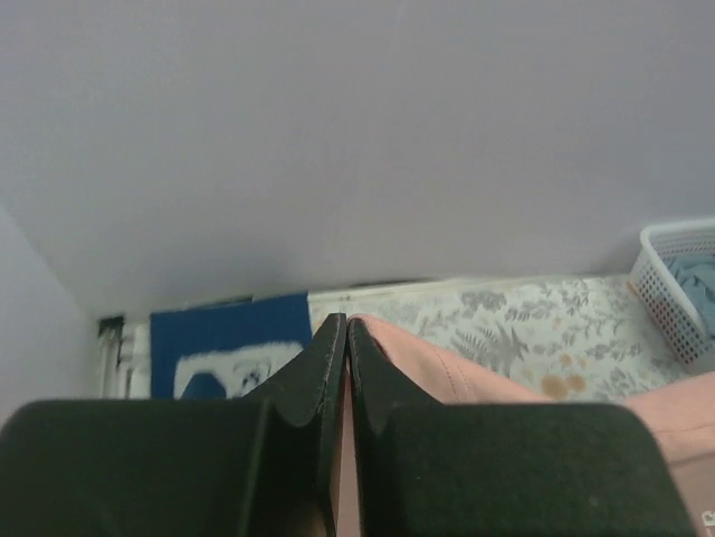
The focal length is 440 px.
Q: Checking: how far is the spot at pixel <457, 33> from my camera right now? Reply in plain English.
A: The z-distance from the camera to the spot at pixel <457, 33> is 40.2 cm.
Q: How far does the spot at pixel <468, 182> lie from the point of view of this shot? Reply in plain English.
A: The range from the camera to the spot at pixel <468, 182> is 57.3 cm.
Q: How far away does the spot at pixel <354, 241> sit from the point where this was shot? Reply in plain English.
A: The spot at pixel <354, 241> has a depth from the camera of 63.0 cm.
Q: Depth reading at the spot at pixel <189, 19>? Reply in plain English.
A: The z-distance from the camera to the spot at pixel <189, 19> is 34.5 cm.
